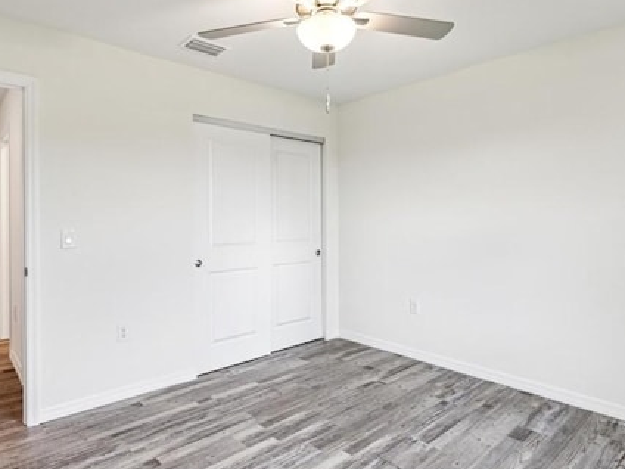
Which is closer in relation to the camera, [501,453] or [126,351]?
[501,453]

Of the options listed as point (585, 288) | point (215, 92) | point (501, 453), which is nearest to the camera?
point (501, 453)

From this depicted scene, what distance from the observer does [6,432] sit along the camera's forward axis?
2.50 m

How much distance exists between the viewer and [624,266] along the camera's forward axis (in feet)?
8.33

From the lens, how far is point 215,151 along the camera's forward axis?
3.49 metres

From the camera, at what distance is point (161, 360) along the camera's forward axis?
10.3 feet

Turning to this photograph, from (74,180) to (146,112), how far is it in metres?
0.71

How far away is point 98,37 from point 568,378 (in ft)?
12.7

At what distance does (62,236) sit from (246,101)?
1796 millimetres

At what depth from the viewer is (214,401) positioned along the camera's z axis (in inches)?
114

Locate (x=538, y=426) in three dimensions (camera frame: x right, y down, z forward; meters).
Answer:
(1.37, 1.16, 2.52)

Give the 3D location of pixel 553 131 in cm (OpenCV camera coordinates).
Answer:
(165, -70, 281)

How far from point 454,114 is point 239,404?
108 inches

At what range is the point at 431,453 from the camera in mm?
2255

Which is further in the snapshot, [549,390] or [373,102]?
[373,102]

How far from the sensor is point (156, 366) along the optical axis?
3110 mm

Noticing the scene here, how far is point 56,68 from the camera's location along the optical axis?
2.63m

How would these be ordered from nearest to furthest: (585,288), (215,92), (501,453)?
(501,453) < (585,288) < (215,92)

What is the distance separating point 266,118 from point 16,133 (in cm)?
202

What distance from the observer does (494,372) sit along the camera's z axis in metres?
3.18

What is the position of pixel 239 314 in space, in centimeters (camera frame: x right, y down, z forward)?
(-64, 71, 370)

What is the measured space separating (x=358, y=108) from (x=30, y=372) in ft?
11.1

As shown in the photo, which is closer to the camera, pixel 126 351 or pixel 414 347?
pixel 126 351
